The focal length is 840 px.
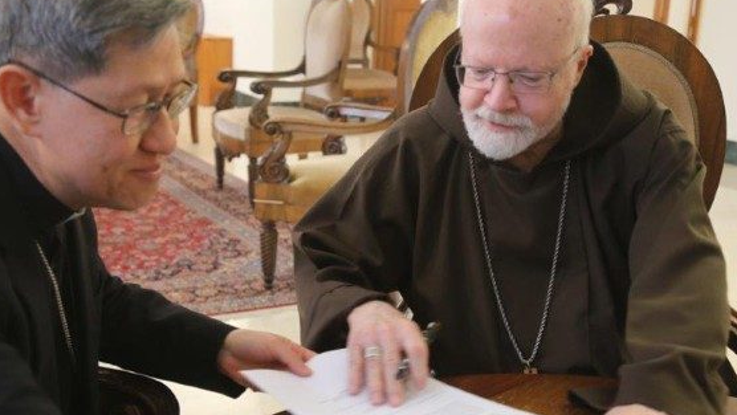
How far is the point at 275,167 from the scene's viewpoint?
11.5 feet

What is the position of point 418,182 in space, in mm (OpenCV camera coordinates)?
(102, -52, 1720)

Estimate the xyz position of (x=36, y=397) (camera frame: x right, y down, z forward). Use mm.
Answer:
(-340, 194, 855)

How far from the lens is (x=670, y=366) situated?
46.7 inches

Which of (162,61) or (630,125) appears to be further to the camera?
(630,125)

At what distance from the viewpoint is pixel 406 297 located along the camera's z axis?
1.74 m

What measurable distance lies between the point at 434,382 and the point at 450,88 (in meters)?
0.68

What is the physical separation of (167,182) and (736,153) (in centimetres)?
472

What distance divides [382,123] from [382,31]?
5.65 meters

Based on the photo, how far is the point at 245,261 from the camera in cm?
402

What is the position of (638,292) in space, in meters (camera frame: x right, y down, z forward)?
(0.45, 0.14, 1.40)

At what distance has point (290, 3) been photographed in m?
8.10

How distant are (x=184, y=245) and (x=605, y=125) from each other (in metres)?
2.98

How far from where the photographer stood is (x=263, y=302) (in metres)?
3.51

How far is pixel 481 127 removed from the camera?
1572mm

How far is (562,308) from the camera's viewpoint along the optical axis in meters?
1.58

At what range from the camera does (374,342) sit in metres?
1.25

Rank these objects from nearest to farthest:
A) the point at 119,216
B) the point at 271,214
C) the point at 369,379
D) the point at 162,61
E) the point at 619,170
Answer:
1. the point at 162,61
2. the point at 369,379
3. the point at 619,170
4. the point at 271,214
5. the point at 119,216

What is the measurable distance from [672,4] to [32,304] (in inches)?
292

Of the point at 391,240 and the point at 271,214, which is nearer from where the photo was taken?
the point at 391,240

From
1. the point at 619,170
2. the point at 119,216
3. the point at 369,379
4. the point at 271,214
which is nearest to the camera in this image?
the point at 369,379

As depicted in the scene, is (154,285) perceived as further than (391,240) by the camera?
Yes

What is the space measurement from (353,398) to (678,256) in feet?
2.02
